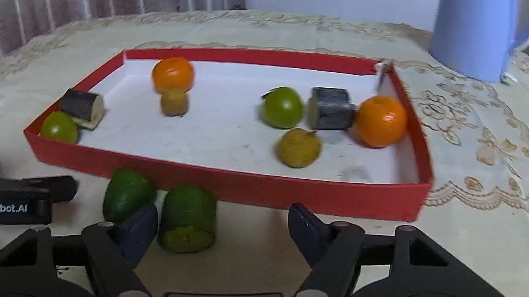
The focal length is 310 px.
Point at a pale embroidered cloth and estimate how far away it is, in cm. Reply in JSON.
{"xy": [477, 163], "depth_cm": 20.3}
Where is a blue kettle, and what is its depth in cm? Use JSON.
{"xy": [475, 40], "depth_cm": 32.7}
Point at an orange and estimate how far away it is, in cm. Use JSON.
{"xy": [380, 121], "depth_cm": 21.4}
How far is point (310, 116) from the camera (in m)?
0.260
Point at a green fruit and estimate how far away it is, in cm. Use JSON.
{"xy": [283, 105], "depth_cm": 24.9}
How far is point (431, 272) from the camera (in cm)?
5.5
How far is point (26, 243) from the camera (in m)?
0.075
